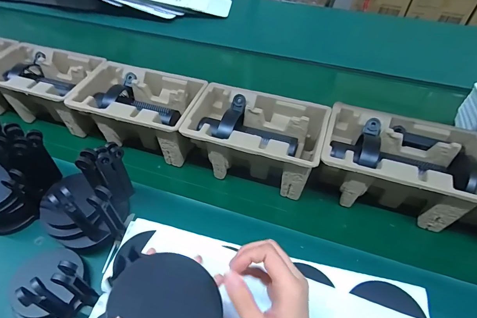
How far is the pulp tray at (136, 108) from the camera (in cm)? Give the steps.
Endpoints: (69, 94), (181, 121)
Real size ~ 22.5 cm
Size in pixels = sqrt((181 - 69)**2 + (121 - 94)**2) = 115 px
Focal length ~ 310 px
Depth = focal length * real size / size in pixels = 310 * 22.5 / 115 = 60.7 cm
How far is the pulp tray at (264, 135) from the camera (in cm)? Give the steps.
Endpoints: (179, 127), (320, 159)
Real size ~ 25.6 cm
Size in pixels = sqrt((320 - 179)**2 + (159 - 127)**2) = 145 px
Depth = focal length * real size / size in pixels = 310 * 25.6 / 145 = 54.7 cm
